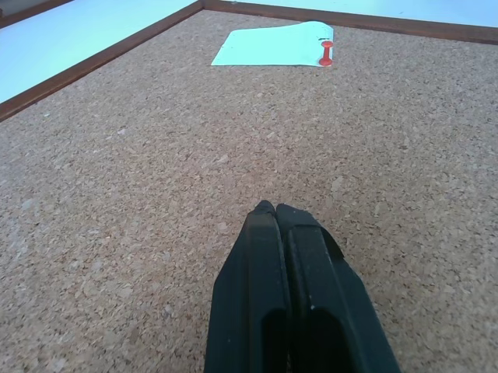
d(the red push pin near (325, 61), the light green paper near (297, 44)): 1.2 inches.
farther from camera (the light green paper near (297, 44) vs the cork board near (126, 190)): The light green paper.
